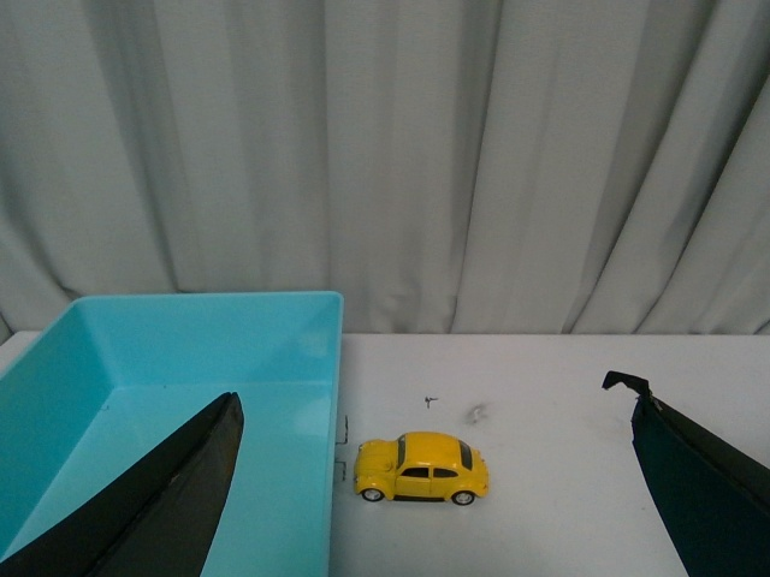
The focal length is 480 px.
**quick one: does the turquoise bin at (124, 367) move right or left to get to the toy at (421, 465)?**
Right

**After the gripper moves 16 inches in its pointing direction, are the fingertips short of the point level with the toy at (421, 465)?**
No

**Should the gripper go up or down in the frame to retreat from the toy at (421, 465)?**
Up

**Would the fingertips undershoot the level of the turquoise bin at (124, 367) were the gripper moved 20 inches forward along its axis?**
No

